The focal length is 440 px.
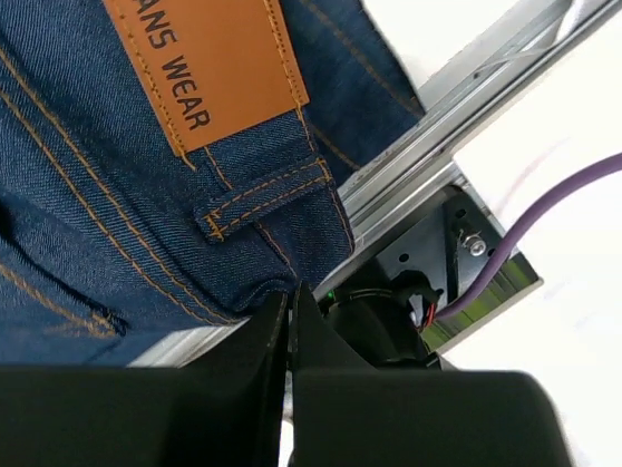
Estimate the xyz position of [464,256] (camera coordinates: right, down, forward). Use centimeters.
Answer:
(9.4, 1.4, 26.7)

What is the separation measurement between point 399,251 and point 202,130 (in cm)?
13.6

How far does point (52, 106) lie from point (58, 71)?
0.041ft

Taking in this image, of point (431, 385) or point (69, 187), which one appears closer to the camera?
point (431, 385)

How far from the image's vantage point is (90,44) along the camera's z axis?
15.8cm

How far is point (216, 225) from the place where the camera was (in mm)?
178

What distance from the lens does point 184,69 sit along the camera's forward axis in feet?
0.533

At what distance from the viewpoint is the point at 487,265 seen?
0.260m

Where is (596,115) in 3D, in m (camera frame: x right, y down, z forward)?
(0.150, -0.062, 0.228)

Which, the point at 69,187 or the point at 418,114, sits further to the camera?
the point at 418,114

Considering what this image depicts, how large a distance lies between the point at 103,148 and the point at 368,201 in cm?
13.8

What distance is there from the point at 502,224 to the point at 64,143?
22.6 cm

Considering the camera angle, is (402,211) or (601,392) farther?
(601,392)

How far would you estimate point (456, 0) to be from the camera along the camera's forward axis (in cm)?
19.0

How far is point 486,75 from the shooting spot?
21.9 centimetres

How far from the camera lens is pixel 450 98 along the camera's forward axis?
0.224 meters

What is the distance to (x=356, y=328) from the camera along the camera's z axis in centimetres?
22.9

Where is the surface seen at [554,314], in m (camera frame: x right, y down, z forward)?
(0.175, 0.059, 0.310)

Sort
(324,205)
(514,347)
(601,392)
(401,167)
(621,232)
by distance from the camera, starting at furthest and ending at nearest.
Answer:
1. (601,392)
2. (514,347)
3. (621,232)
4. (401,167)
5. (324,205)

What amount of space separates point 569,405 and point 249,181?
1.211ft

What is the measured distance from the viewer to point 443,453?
0.097 feet

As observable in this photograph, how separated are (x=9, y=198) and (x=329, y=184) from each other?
0.419 feet

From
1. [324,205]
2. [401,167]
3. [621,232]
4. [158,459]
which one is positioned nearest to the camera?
[158,459]
